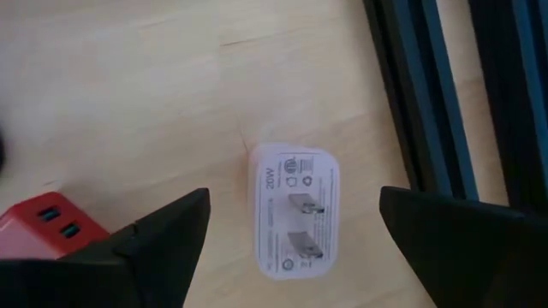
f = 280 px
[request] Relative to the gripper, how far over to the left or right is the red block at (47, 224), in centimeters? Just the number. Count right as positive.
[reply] -9
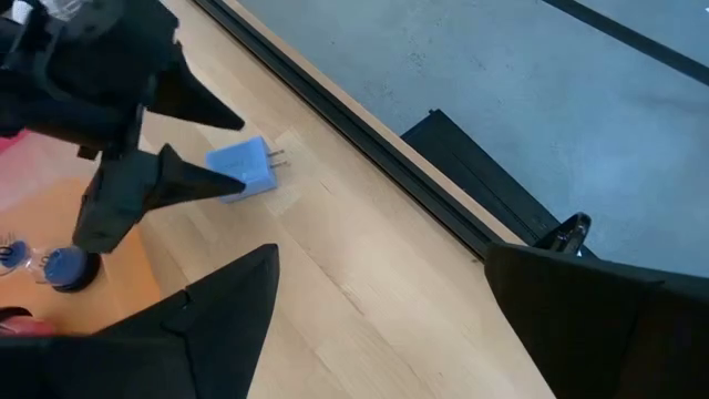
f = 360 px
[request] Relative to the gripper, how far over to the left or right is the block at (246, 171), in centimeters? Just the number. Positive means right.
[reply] -10
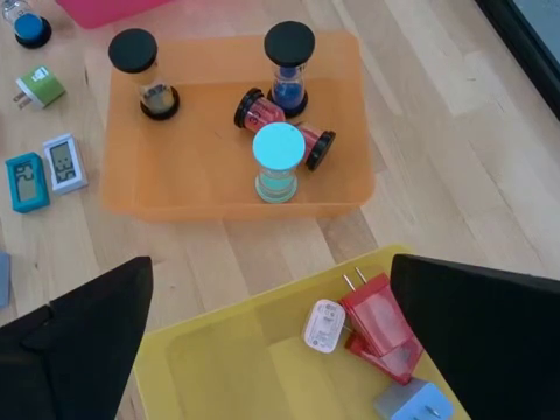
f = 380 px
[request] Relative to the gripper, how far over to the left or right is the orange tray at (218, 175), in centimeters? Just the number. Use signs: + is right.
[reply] -3
